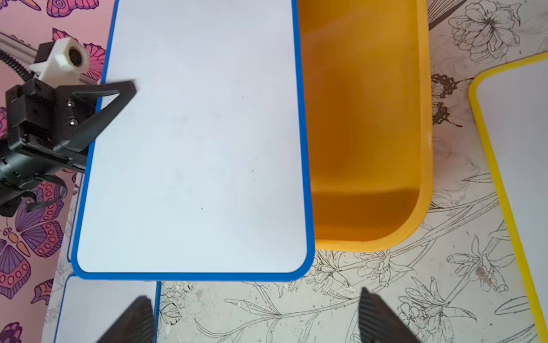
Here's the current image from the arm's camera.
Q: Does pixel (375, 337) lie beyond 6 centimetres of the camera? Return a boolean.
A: True
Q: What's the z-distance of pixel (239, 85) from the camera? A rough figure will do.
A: 25 centimetres.
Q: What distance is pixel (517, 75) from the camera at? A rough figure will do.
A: 27 centimetres.
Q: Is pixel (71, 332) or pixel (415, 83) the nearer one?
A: Pixel (415, 83).
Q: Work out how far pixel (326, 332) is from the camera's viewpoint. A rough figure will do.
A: 31 centimetres.
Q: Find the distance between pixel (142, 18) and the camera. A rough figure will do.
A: 30 centimetres.
